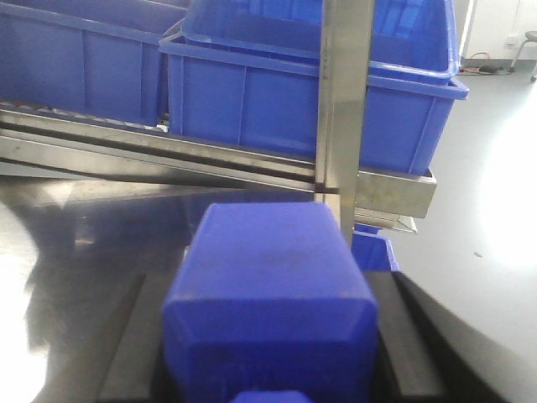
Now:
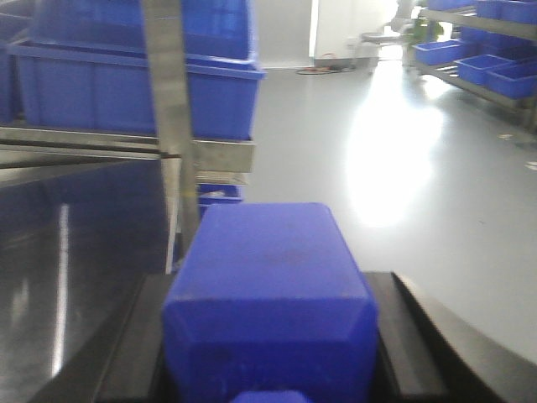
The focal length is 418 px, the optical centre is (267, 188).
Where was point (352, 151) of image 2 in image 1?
[510, 173]
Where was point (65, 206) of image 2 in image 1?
hidden
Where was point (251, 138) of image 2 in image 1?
[430, 174]
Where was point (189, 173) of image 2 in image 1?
[348, 211]
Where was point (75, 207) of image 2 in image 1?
hidden
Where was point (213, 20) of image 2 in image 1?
[389, 15]
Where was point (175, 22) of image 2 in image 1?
[366, 19]
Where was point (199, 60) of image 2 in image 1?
[381, 70]
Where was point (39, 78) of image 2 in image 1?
[188, 82]
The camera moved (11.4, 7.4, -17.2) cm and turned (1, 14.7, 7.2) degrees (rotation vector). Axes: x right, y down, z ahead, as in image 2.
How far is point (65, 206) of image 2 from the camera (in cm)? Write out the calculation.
In image 1: hidden, so can't triangulate
Depth by eye ≈ 64.2 cm
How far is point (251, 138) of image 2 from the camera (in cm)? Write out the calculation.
In image 1: (430, 174)
Lens distortion: small
Corrected for the turn = (430, 174) rotated by (-1, -14.7, -7.2) degrees = (313, 169)
Parallax in x = 313 - 251 = 62 px
Pixels from centre = 313 - 267 = 46 px
Depth = (focal length * move right - pixels from centre * move ahead) / parallax = (418 * 11.4 - 46 * (-17.2)) / 62 = (4765.2 - (-791.2)) / 62 = 5556.4 / 62 = 89.6 cm
